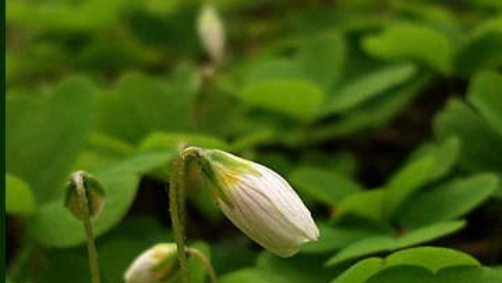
If I drew a straight line from the surface at (49, 154) to the surface at (377, 275), how long would it be? Give it in inches.
Answer: 3.0 in
Let me know the depth of the white flower bud at pixel (258, 202). Give it in inches.
Answer: 5.0 in
Tell me how far into the scene the surface at (430, 208) sits, measured from the camera. Give it in inches.
Answer: 6.5 in
Would you say the surface at (377, 275) lies more than 3 in from where the camera is? Return a boolean.
Answer: true
Depth estimate for the surface at (49, 154), please. Give it in inches.
Answer: 6.9 in
Please report the distance between the lens and the surface at (274, 230). Give it in inches.
Answer: 5.0 in
The surface at (430, 208) is how far from the white flower bud at pixel (258, 202)? Give it in inches.
Answer: 1.9 in
